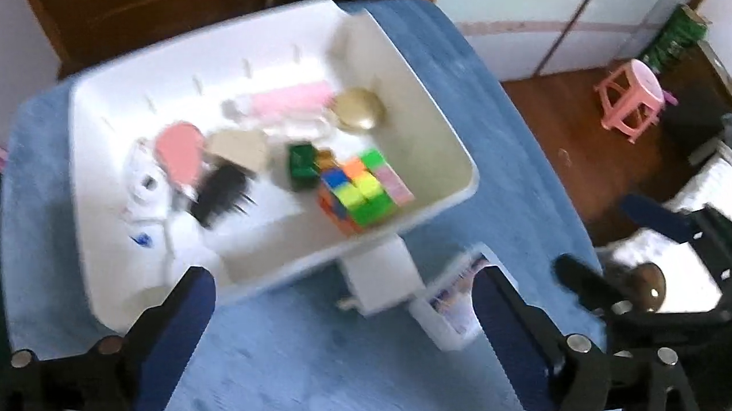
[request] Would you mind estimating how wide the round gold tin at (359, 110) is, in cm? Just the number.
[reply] 5.4
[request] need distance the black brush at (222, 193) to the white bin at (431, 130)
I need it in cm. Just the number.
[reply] 19.1
